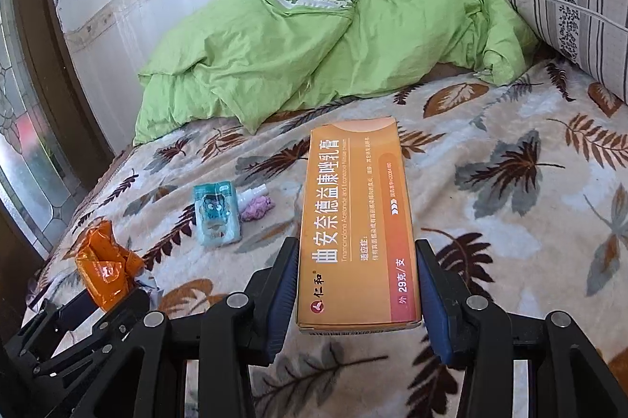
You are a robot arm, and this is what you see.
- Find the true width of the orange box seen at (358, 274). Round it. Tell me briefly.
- About 4 cm, judging by the image.
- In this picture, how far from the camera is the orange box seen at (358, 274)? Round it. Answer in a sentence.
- The orange box seen at (358, 274) sits about 10 cm away.
